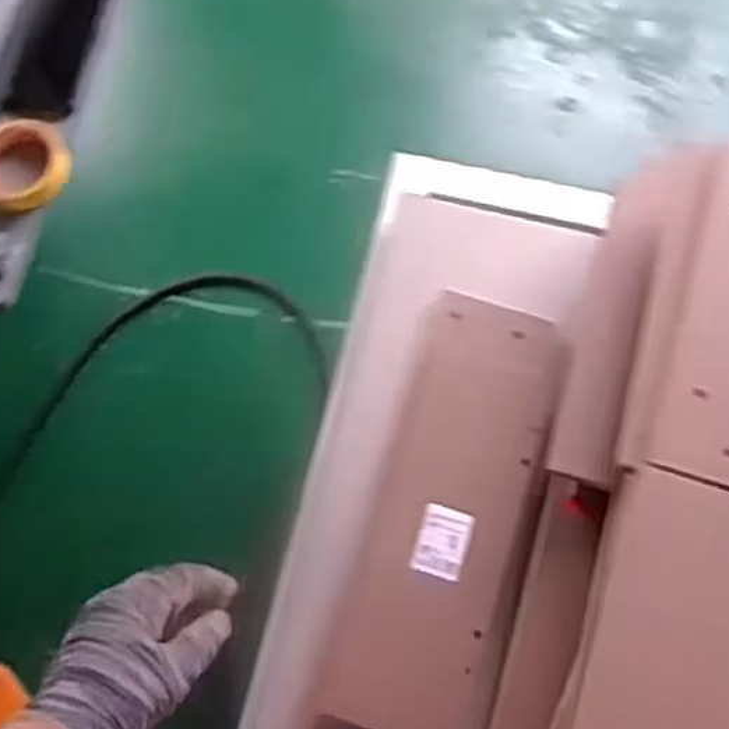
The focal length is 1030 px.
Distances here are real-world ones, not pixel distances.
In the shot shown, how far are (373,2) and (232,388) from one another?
1091 millimetres

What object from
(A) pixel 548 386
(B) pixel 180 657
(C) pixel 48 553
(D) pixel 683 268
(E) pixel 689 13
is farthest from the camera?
(E) pixel 689 13

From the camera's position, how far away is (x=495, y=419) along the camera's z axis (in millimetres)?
958

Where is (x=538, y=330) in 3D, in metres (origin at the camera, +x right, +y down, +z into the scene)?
(0.159, -0.032, 0.956)

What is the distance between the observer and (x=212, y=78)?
241.8cm

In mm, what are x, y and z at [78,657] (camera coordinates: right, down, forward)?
(-156, 159, 559)

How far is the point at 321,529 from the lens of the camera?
0.970 meters

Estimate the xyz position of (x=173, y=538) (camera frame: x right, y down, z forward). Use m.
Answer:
(-0.305, 0.278, 1.643)

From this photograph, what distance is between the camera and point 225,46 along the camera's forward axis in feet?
7.803

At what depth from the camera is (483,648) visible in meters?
0.923

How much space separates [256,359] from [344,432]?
681 millimetres

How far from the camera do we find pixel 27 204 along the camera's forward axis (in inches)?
41.71

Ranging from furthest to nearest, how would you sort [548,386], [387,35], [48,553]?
1. [387,35]
2. [48,553]
3. [548,386]

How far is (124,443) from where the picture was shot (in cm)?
166.3

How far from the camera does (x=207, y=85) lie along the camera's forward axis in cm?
243.0

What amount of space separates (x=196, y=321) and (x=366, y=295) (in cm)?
65.9

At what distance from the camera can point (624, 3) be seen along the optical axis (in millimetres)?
2149

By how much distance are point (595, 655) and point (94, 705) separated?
373 millimetres

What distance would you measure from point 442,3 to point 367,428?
5.140 feet

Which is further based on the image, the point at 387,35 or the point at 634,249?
the point at 387,35

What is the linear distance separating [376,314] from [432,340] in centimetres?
9.3

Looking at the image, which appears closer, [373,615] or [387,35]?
[373,615]

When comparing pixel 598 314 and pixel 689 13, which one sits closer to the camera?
pixel 598 314
